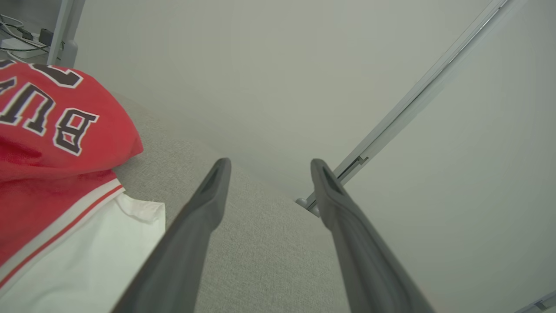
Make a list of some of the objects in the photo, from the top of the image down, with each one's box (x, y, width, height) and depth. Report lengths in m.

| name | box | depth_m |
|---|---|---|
| black power adapter | [39, 28, 14, 18] | 0.893 |
| white cloth | [0, 193, 165, 120] | 0.169 |

